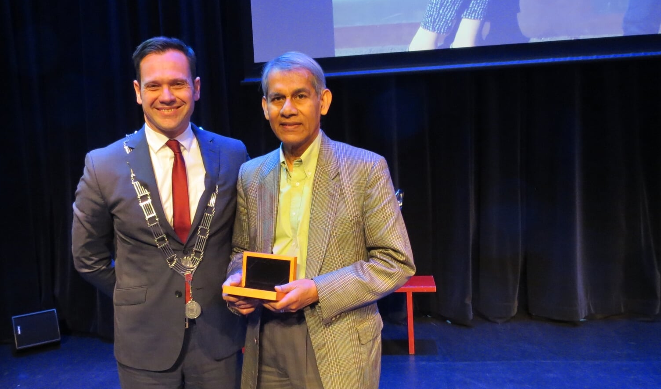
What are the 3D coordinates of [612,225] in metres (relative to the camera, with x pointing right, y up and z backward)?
(2.08, -0.23, -4.15)

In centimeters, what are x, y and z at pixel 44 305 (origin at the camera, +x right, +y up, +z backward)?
(-226, -88, -412)

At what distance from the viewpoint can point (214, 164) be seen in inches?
67.7

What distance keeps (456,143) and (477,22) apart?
869mm

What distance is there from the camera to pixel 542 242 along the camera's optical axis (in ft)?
13.6

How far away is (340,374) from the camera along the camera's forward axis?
141cm

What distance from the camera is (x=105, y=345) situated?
3.92m

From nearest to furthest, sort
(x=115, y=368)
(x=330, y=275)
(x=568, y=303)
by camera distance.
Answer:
(x=330, y=275) → (x=115, y=368) → (x=568, y=303)

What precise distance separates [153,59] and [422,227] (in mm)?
2934

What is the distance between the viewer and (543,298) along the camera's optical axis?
4.13 m

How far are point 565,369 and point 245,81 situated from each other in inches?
111

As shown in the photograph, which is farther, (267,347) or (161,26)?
(161,26)

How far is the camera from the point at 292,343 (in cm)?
147

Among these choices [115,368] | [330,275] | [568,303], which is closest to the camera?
[330,275]

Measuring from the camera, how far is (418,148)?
4168 millimetres

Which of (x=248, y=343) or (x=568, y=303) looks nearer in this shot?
(x=248, y=343)

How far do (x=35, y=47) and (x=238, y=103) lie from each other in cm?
160

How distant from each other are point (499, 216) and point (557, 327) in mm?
890

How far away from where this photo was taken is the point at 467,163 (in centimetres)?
407

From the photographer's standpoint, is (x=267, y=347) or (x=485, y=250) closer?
(x=267, y=347)

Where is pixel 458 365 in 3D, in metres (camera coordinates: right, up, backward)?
(0.80, -1.07, -3.43)

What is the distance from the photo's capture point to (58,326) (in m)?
3.87

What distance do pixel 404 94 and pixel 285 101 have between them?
279cm
